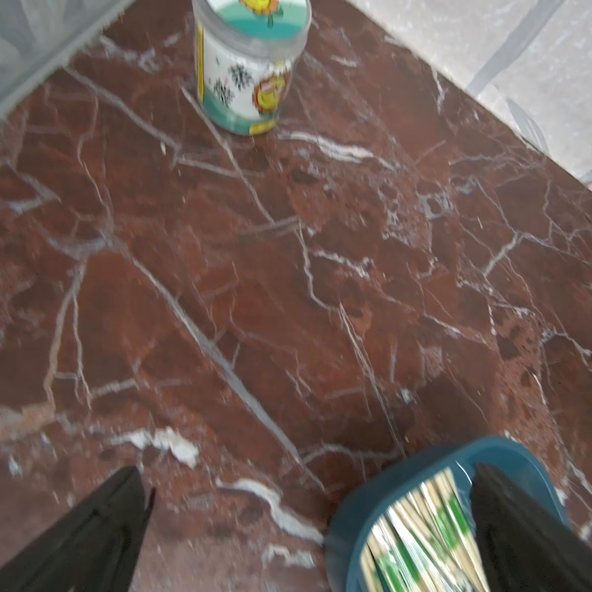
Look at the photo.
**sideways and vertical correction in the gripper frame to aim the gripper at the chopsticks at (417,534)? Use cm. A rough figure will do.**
Right 8 cm; down 17 cm

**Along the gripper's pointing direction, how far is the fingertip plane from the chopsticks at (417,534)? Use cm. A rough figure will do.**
8 cm

